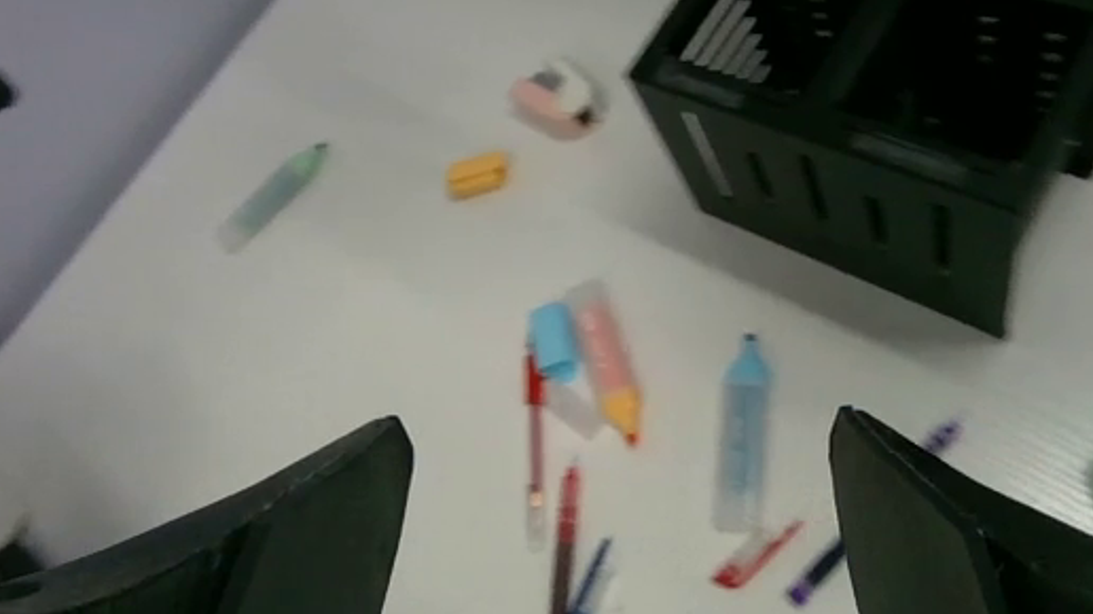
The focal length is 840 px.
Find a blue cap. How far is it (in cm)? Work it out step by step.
Pixel: (551, 322)
Opposite edges: (546, 305), (561, 382)
Size in the image = √((561 − 546)² + (382 − 305)²) = 78 px
Physical size ≈ 4.6 cm
Depth = focal length × physical size / size in the image = 840 × 4.6 / 78 = 49.5 cm
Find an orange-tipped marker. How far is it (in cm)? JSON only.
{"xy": [604, 350], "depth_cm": 47.2}
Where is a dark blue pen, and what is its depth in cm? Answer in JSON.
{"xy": [947, 432], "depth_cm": 40.3}
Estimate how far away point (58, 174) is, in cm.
67.4
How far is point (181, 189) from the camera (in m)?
0.665
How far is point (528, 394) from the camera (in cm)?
48.5
